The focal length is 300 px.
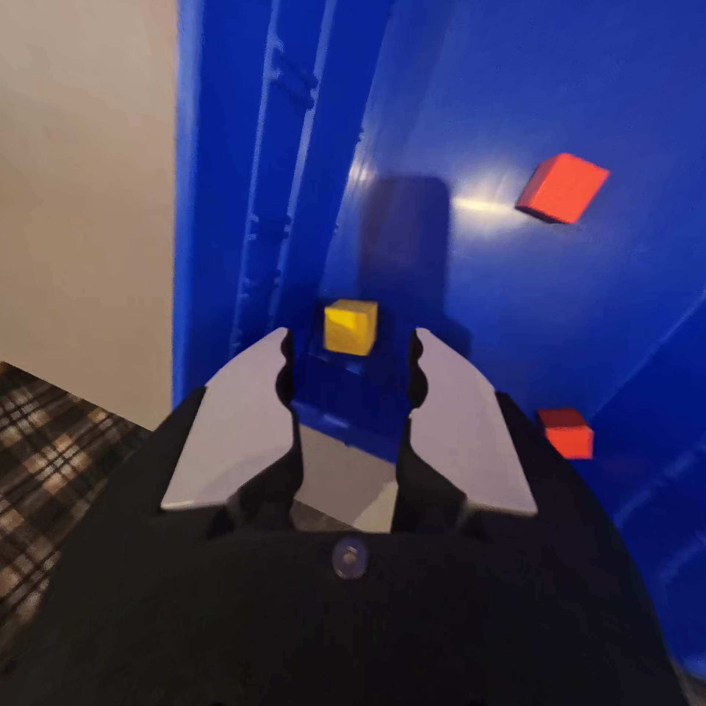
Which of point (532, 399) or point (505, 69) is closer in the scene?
point (505, 69)

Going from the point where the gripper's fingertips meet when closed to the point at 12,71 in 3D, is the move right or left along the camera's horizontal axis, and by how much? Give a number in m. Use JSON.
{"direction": "left", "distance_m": 0.211}

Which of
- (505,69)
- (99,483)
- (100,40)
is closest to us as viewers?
(505,69)

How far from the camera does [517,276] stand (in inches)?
6.17

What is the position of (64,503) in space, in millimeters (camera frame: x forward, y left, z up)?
(331, 323, -168)

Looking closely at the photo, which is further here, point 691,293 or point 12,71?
point 12,71

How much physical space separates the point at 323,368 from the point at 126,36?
0.213 meters

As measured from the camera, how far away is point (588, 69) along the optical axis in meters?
0.120

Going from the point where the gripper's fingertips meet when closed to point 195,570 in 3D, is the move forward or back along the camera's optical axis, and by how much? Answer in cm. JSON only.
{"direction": "back", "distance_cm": 9.6}

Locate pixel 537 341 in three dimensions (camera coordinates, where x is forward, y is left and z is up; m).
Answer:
(0.167, -0.104, 0.007)

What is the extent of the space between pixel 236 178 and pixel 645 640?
5.28 inches

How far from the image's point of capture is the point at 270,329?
5.93 inches

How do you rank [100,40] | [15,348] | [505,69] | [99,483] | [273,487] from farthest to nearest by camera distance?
[99,483] → [15,348] → [100,40] → [505,69] → [273,487]

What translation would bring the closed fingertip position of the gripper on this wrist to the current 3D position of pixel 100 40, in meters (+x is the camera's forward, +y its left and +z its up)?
(0.021, 0.140, 0.164)

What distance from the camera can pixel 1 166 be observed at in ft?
0.698

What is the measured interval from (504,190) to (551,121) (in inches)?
1.16

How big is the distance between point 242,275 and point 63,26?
202 mm

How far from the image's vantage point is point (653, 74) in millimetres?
117

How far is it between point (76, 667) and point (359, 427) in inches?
5.22

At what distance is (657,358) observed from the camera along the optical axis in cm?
15.2

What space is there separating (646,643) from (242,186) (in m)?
0.135

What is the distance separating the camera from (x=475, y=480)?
66mm

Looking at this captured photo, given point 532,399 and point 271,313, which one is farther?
point 532,399

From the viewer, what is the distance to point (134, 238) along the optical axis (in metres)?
0.210

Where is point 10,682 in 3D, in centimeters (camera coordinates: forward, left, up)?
(4.1, 4.7, -4.5)

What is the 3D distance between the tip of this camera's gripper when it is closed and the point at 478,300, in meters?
0.077

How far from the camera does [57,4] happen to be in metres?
0.162
